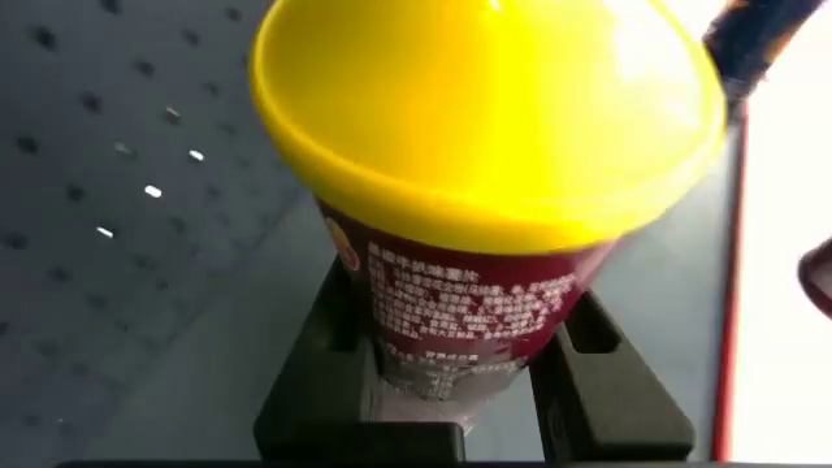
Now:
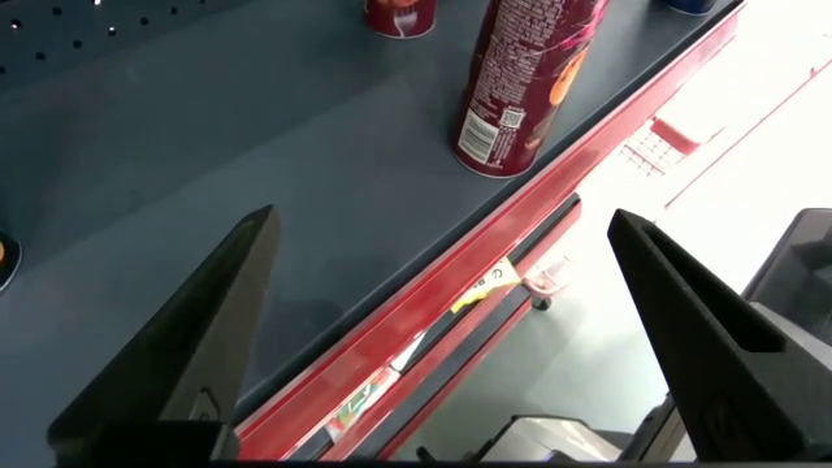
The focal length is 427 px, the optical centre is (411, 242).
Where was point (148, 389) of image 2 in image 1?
on the gripper
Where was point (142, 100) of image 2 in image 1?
out of view
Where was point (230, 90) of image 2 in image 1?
out of view
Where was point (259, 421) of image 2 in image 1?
out of view
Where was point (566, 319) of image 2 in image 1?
hidden
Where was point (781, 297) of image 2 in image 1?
out of view
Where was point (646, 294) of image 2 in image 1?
on the gripper
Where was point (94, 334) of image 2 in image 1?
out of view
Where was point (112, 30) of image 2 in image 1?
out of view
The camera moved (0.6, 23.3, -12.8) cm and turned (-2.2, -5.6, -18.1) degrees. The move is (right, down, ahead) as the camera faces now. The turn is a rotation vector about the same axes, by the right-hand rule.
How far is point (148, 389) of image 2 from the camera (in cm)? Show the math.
Same point in image 1: it moves with the camera, so can't triangulate
Depth by eye ≈ 7.0 cm
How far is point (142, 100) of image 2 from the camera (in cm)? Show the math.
Same point in image 1: out of view, so can't triangulate
Depth by eye ≈ 29.6 cm
